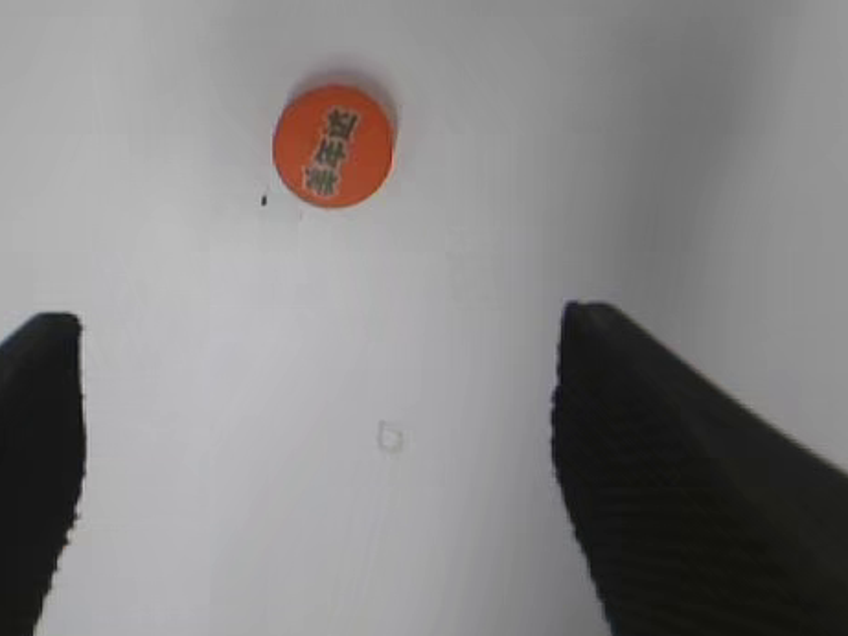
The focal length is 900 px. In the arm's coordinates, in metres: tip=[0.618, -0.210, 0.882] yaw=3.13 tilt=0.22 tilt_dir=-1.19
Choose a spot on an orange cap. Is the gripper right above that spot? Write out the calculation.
Orange cap: at (333, 135)
Spot straight below the gripper: (348, 210)
Error right in the image ≈ -0.003 m
Error up in the image ≈ 0.017 m
Image right, in the arm's axes = (cos(yaw), sin(yaw)) = (cos(3.13), sin(3.13)) = (-1.000, 0.012)
Image up, in the arm's axes = (-sin(yaw), cos(yaw)) = (-0.012, -1.000)
Move = error right × image right + error up × image up = -0.003 × (-1.000, 0.012) + 0.017 × (-0.012, -1.000) = (0.003, -0.017) m
Goal = tip + move = (0.618, -0.210) + (0.003, -0.017) = (0.621, -0.227) m
Distance to move = √(0.003² + (-0.017)²) = 0.017 m
Lined up (within 0.02 m)? 0.017 < 0.02, so yes
